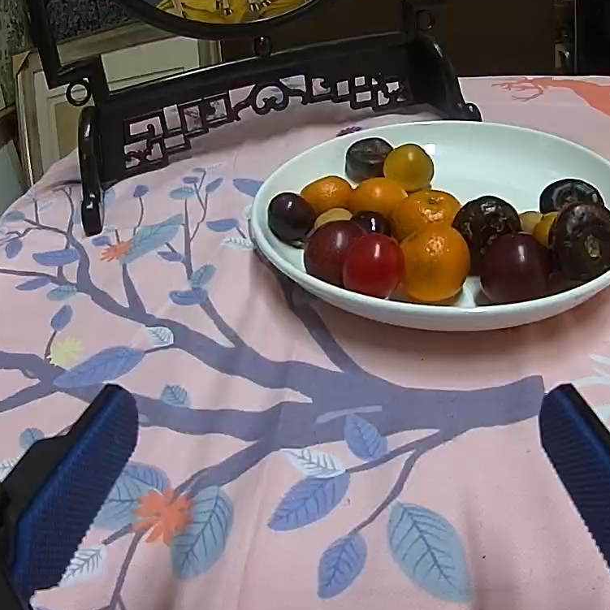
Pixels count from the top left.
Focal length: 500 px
> Pushing the dark fruit at 586,248 over toward the red fruit at 374,262: left or right, camera view?
left
> Would sliding the dark fruit at 586,248 a little rightward in the image bring it nearer to the red fruit at 374,262?
no
> Would cropping away the right half of this picture keep the part of the white plate at 478,160 in view?
no
> If you covered the half of the photo that does show the part of the white plate at 478,160, which half would stay visible, left or right?
left
